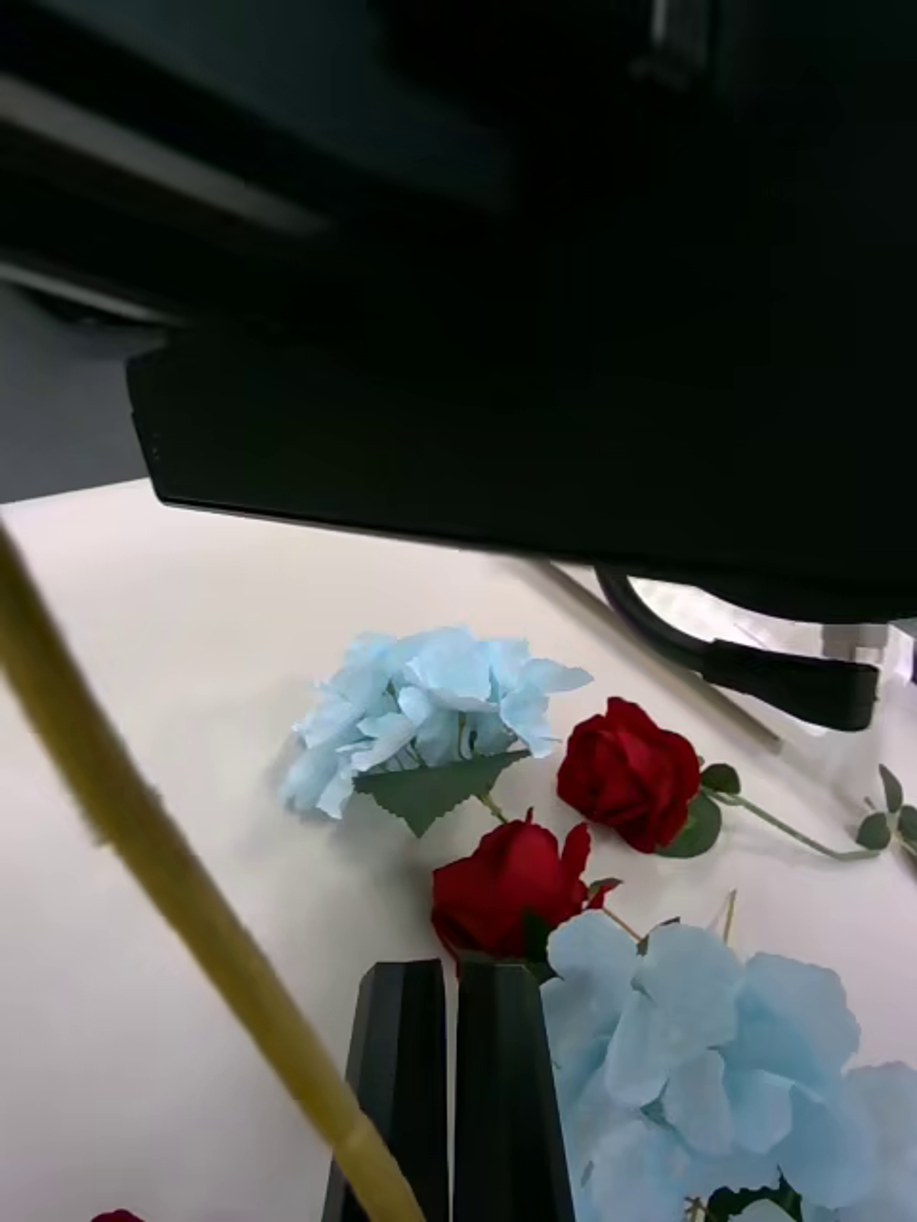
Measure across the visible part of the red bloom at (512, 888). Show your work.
Real span: about 8.8 cm
Endpoints: (440, 936), (589, 839)
Span in the image = sqrt((589 - 440)^2 + (936 - 839)^2) = 178 px
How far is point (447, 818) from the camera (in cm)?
42.9
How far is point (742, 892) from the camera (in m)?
0.490
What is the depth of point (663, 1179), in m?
0.238
